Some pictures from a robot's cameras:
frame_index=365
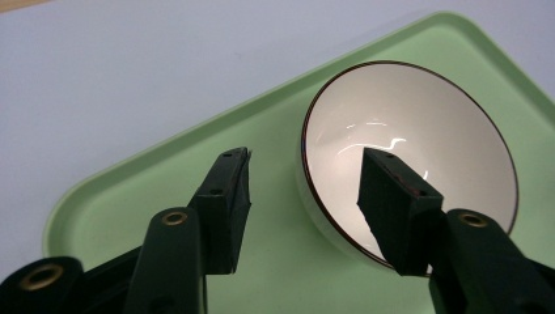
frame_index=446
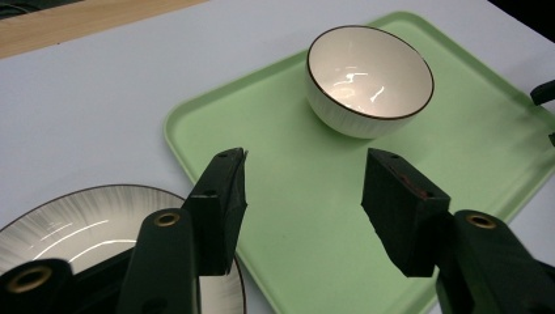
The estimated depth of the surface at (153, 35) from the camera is 13.1 in.
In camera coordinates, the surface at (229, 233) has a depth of 3.2 in.
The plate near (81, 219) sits 8.3 in from the camera.
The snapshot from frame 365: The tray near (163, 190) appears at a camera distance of 7.0 in.
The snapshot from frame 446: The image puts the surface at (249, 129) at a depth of 11.2 in.
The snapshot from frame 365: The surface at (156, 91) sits 7.9 in from the camera.
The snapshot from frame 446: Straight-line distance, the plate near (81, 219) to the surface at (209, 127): 5.1 in.
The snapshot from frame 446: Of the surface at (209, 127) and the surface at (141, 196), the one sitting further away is the surface at (209, 127).
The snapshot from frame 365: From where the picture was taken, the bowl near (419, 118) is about 7.1 in away.
